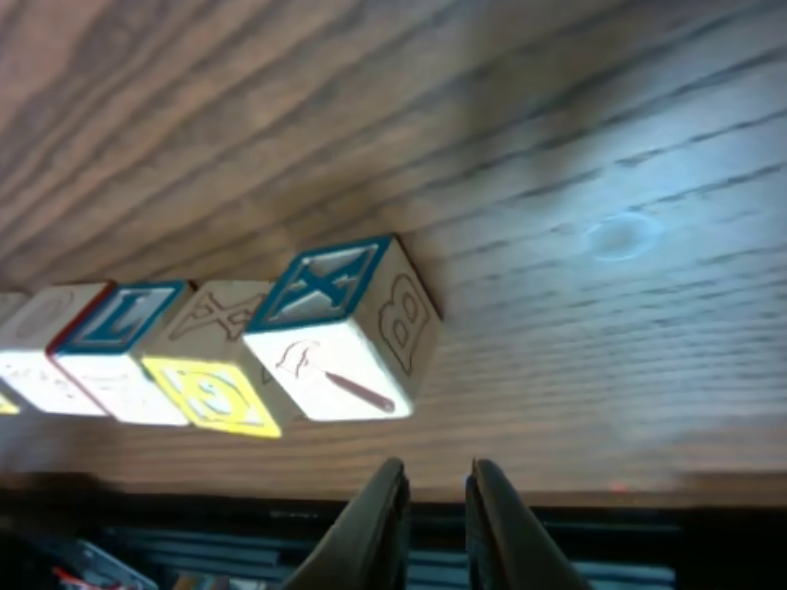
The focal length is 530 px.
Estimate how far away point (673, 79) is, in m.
0.086
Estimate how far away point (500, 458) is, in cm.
17.5
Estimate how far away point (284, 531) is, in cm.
24.4
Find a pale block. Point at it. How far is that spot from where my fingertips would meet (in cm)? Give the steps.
Where the fingertips would meet: at (433, 488), depth: about 9.5 cm
Pale block: at (102, 346), depth: about 14.0 cm
Forward = object depth - fingertip depth = 14.0 - 9.5 = 4.5 cm
Right of the fingertips: about -8.8 cm
Down from the fingertips: about -2.1 cm
Distance = sqrt(forward^2 + right^2 + down^2) = sqrt(4.5^2 + (-8.8)^2 + (-2.1)^2) = 10.1 cm
